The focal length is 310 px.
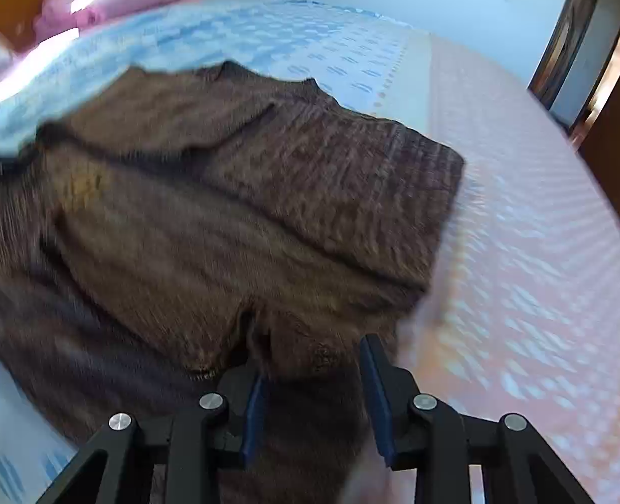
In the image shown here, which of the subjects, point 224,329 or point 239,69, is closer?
point 224,329

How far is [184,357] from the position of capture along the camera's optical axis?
13.2 cm

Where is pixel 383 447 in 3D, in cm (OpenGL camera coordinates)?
(2.0, -5.2, -7.0)

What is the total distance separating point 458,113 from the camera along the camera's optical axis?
0.365m

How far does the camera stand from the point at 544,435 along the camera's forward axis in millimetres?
118

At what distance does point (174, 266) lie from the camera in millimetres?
162

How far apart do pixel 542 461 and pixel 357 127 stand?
27.2cm

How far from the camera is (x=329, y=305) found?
0.509 ft

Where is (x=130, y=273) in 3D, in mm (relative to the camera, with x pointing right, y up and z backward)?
(-103, -11, -155)

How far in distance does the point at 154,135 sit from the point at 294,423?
25.2 centimetres

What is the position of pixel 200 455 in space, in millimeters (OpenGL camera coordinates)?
(-25, -46, -56)

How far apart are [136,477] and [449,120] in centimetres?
42.7

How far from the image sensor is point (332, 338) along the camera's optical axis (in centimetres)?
14.1

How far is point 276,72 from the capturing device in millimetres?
350

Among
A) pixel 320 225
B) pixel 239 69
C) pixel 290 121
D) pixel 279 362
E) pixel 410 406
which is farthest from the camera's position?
pixel 239 69

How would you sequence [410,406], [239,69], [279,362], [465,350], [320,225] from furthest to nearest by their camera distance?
[239,69], [320,225], [465,350], [279,362], [410,406]

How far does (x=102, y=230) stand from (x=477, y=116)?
472 mm

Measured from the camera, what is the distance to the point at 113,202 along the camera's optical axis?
186 millimetres

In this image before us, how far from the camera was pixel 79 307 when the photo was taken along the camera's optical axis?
13.7 cm

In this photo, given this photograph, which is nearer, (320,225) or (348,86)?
(320,225)

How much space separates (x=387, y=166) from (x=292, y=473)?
21.4 cm

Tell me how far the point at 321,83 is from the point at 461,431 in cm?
38.3

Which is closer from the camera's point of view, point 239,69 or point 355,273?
point 355,273
